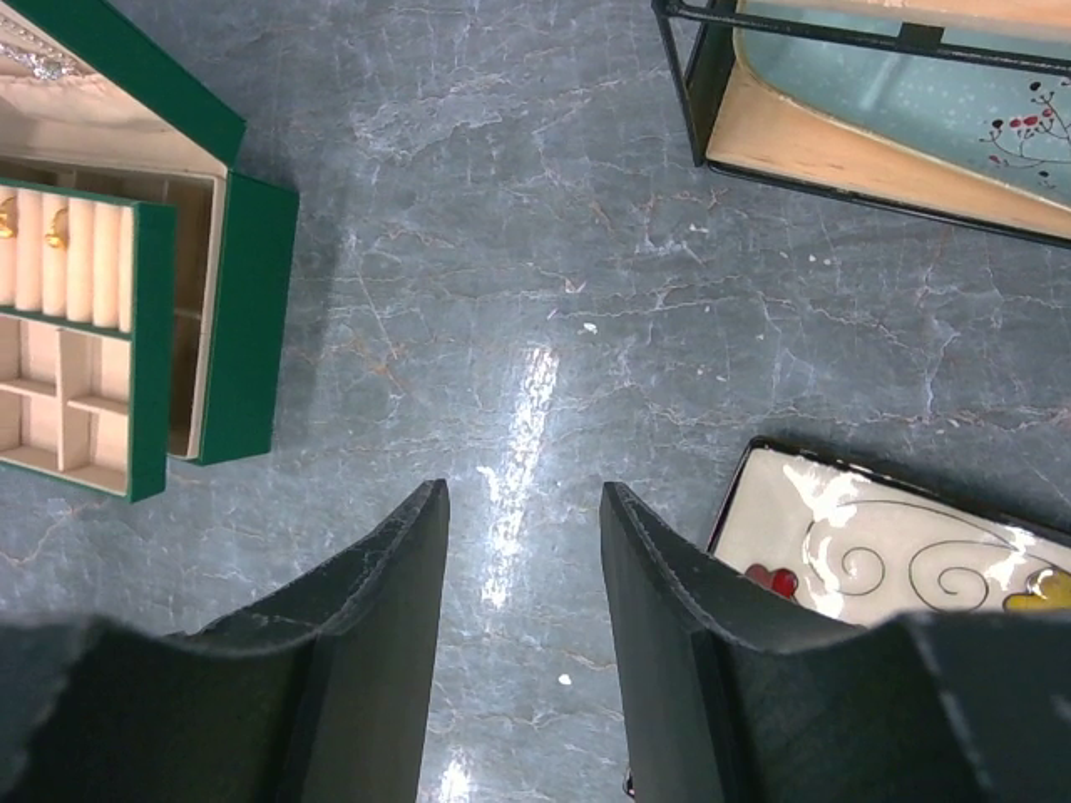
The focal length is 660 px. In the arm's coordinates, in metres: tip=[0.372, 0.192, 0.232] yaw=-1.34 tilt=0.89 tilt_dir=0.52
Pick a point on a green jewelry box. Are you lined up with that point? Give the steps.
Green jewelry box: at (109, 126)
Spot straight below the gripper: (661, 431)
Offset right in the picture ≈ -0.294 m
Offset up in the picture ≈ 0.172 m
Picture right, in the arm's axes = (cos(yaw), sin(yaw)) = (cos(-1.34), sin(-1.34)) = (0.229, -0.973)
Picture up, in the arm's axes = (-sin(yaw), cos(yaw)) = (0.973, 0.229)
Move = offset right · picture right + offset up · picture up = -0.294 · (0.229, -0.973) + 0.172 · (0.973, 0.229) = (0.100, 0.325) m
New position = tip + move = (0.372, 0.192) + (0.100, 0.325) = (0.472, 0.517) m
Distance to move = √(0.100² + 0.325²) = 0.340 m
Lined up (within 0.02 m)? 0.340 ≥ 0.02, so no
